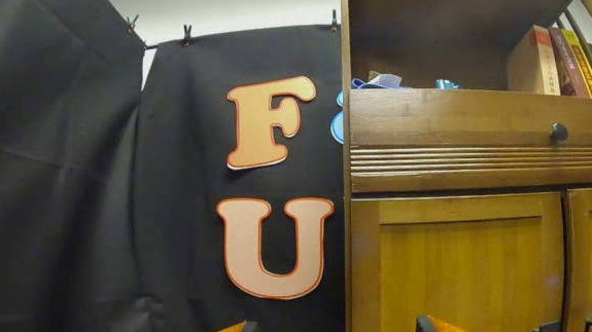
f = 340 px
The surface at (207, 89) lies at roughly 108.8 cm from the camera.
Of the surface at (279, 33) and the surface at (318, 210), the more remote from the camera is the surface at (279, 33).
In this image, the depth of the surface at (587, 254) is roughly 29.7 cm.
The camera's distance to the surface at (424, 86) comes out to 80.6 cm.
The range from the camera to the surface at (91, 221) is 76.5 cm.
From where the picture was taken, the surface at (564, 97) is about 35.7 cm away.
